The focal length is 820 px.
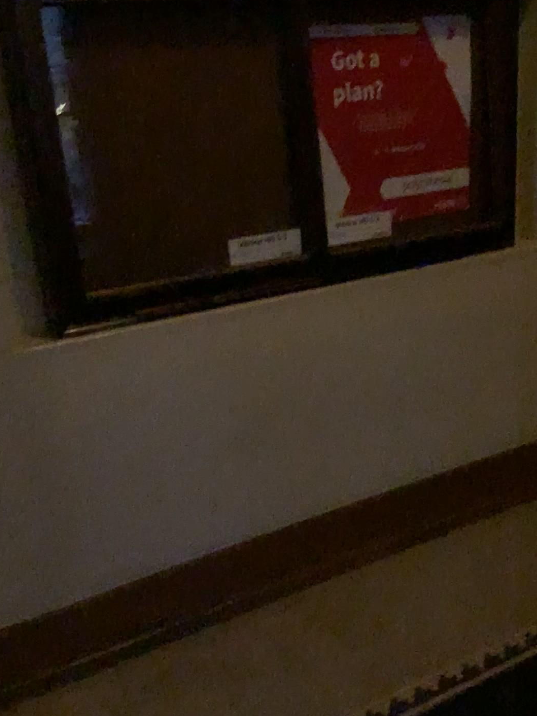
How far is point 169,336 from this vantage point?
2291mm

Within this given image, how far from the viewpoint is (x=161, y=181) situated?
7.53 ft

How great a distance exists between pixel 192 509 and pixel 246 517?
0.62 ft

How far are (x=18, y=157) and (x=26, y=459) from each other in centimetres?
78

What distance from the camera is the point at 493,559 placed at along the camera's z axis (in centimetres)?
274

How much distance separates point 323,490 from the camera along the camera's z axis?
2677mm

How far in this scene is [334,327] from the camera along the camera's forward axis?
2543 mm

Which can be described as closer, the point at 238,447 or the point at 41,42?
the point at 41,42

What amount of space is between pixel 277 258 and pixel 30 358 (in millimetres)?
769

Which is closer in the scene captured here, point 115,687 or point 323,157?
point 115,687

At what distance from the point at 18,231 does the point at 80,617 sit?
1.09 metres

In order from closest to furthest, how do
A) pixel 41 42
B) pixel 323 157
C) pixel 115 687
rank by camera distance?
pixel 41 42 → pixel 115 687 → pixel 323 157

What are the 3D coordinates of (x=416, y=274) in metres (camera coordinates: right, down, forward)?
(0.48, -0.27, 2.64)

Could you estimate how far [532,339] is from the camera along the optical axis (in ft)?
9.72

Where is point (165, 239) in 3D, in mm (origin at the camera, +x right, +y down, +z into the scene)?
(-294, -339, 2342)

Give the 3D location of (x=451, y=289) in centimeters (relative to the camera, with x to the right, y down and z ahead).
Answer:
(61, -23, 273)

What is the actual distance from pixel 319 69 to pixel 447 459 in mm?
1400

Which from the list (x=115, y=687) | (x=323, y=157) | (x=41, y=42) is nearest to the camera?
(x=41, y=42)

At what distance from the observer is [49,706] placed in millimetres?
2260

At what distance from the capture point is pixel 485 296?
281cm

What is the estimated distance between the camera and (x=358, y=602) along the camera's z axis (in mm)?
2587

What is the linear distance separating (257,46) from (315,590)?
169 cm
